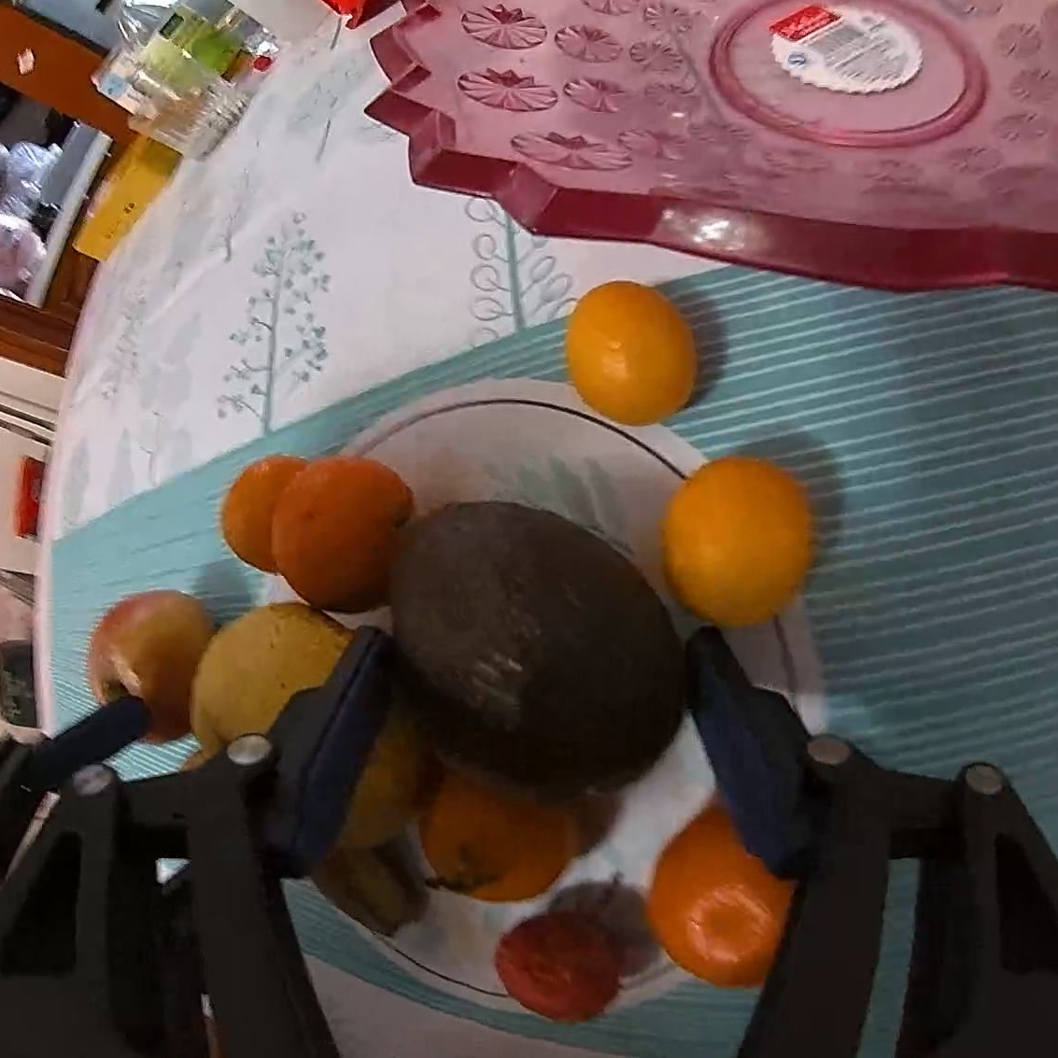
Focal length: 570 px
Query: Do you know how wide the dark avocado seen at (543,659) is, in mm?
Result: 53 millimeters
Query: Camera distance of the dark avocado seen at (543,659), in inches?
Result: 4 inches
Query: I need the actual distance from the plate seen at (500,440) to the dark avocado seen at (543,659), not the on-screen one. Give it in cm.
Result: 9 centimeters
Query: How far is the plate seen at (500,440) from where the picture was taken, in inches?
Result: 7 inches
